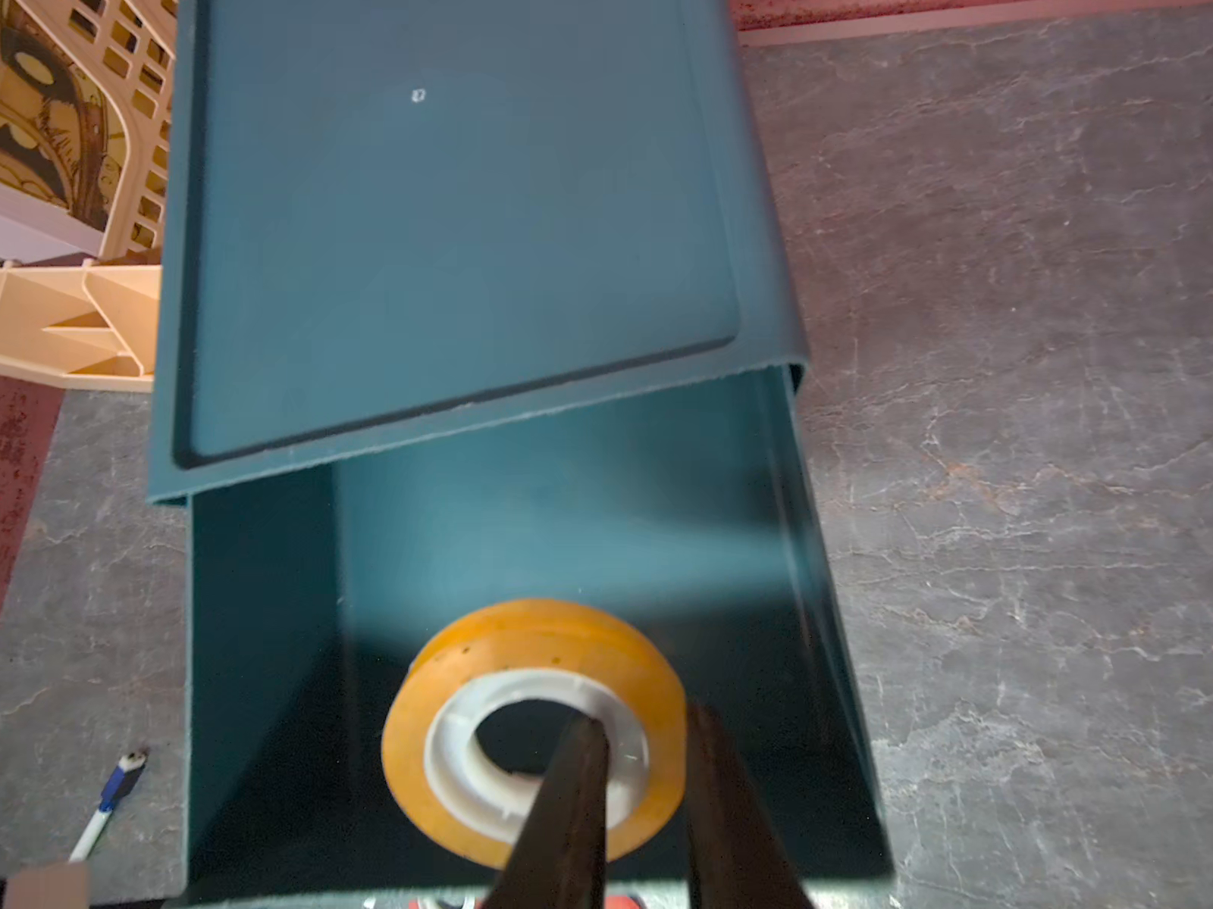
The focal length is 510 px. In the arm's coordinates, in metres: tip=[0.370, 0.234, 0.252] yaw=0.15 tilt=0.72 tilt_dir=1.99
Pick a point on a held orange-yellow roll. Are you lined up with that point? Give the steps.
Held orange-yellow roll: at (545, 633)
Where the gripper would land, going straight down: (644, 735)
Gap right in the image: about -0.015 m
Gap up in the image: about 0.019 m
Image right, in the arm's axes = (cos(yaw), sin(yaw)) = (cos(0.15), sin(0.15)) = (0.989, 0.149)
Image up, in the arm's axes = (-sin(yaw), cos(yaw)) = (-0.149, 0.989)
Move = gap right * image right + gap up * image up = -0.015 * (0.989, 0.149) + 0.019 * (-0.149, 0.989) = (-0.018, 0.017) m
Target = tip + move = (0.370, 0.234) + (-0.018, 0.017) = (0.352, 0.251) m
Distance to move = sqrt((-0.018)^2 + 0.017^2) = 0.025 m
Lined up (within 0.02 m)? 0.025 >= 0.02, so no
